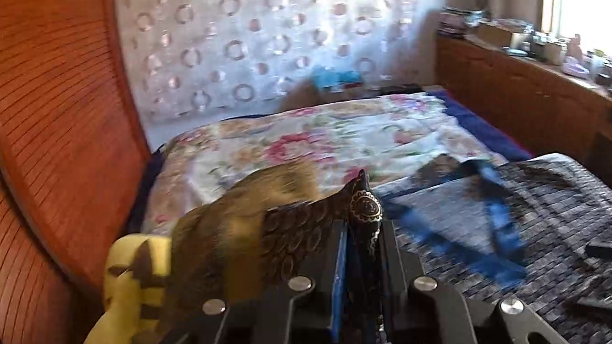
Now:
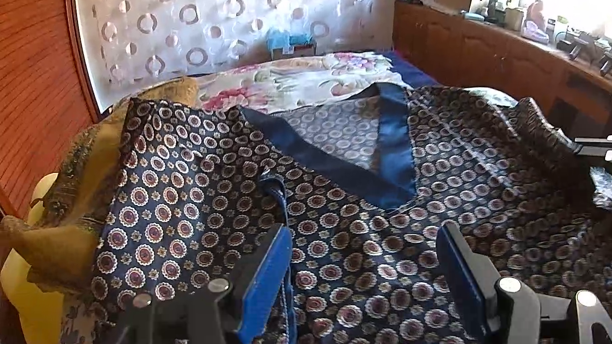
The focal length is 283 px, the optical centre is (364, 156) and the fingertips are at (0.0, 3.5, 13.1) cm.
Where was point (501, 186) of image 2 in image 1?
[581, 256]
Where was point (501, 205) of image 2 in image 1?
[583, 272]
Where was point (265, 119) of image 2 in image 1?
[393, 207]
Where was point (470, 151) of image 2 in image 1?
[557, 227]
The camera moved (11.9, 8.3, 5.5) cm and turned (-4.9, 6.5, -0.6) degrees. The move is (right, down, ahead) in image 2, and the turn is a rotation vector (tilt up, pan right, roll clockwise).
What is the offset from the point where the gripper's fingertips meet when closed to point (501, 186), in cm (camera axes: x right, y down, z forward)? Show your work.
Same point in image 1: (581, 256)
Lens distortion: too large to triangulate
Estimated depth ~ 27.2 cm
Right of the camera ~ 14.4 cm
Down from the camera ~ 3.2 cm
From the fingertips = (right, down, depth) - fingertips = (14.4, 3.2, 27.2) - (0.0, 3.5, 13.1) = (14.4, -0.3, 14.1) cm
Between the fingers? no
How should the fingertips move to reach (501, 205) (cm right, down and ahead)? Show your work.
Same point in image 1: (583, 272)
Lens distortion: too large to triangulate
Estimated depth ~ 25.2 cm
Right of the camera ~ 13.5 cm
Down from the camera ~ 4.8 cm
From the fingertips = (right, down, depth) - fingertips = (13.5, 4.8, 25.2) - (0.0, 3.5, 13.1) = (13.5, 1.3, 12.1) cm
Between the fingers? no
